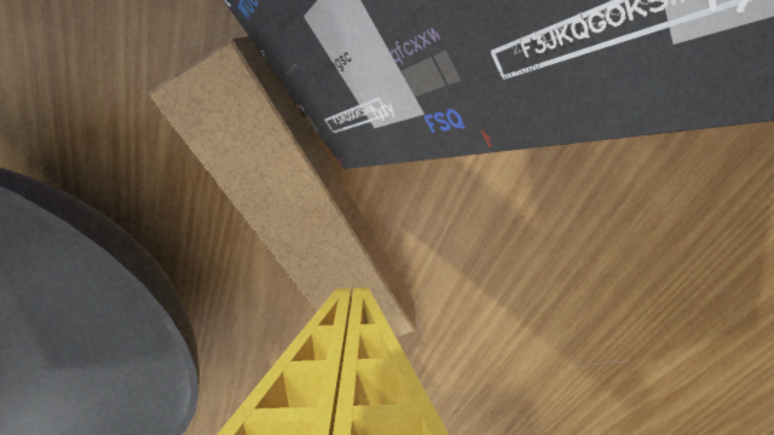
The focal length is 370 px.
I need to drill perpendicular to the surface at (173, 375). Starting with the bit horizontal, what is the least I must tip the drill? 42°
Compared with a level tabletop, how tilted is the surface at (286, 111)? 89°
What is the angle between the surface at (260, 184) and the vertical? 90°
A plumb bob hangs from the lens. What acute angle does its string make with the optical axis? 29°
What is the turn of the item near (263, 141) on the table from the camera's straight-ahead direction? 31°
